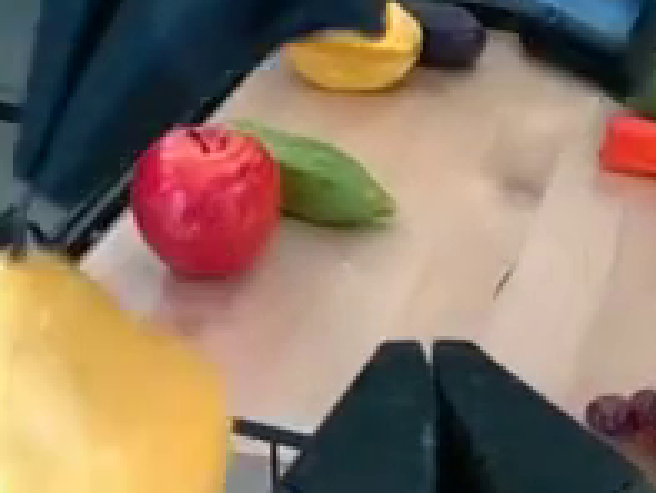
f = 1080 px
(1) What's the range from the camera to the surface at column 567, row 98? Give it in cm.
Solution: 73.9 cm.
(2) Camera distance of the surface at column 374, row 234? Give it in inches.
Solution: 24.5 in.
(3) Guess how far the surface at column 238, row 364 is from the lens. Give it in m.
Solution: 0.540 m.
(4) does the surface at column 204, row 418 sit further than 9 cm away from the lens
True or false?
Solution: True.
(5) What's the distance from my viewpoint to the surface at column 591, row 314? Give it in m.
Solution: 0.560 m.
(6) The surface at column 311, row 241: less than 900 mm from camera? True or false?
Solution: True.
